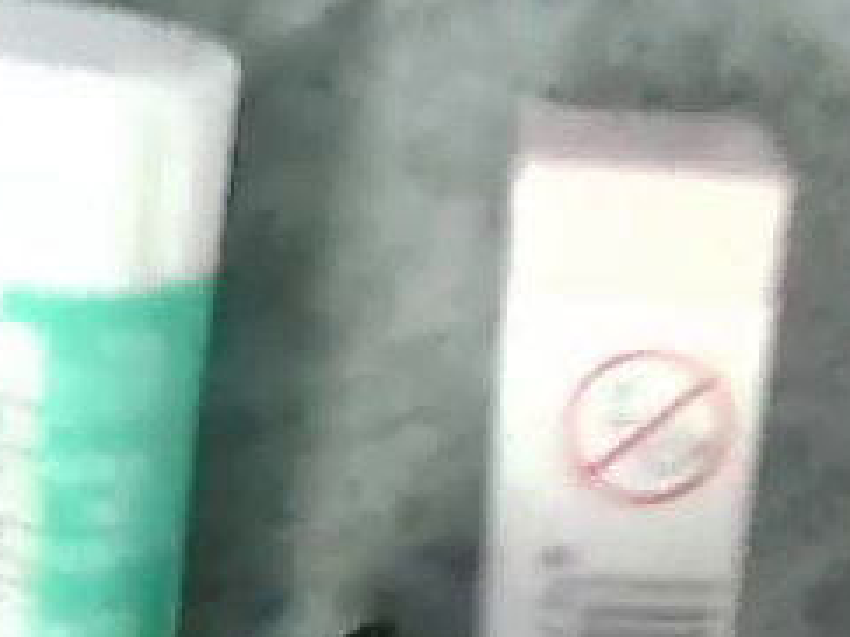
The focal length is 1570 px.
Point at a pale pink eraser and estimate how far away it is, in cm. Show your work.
Pixel: (624, 537)
Endpoints: (483, 539), (744, 560)
Span in pixels = √((744 − 483)² + (560 − 539)²) = 262 px
Physical span ≈ 1.6 cm
Depth = focal length × physical span / span in pixels = 1570 × 1.6 / 262 = 9.6 cm
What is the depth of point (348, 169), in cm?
10.3
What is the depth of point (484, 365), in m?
0.11
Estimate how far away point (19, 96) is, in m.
0.09
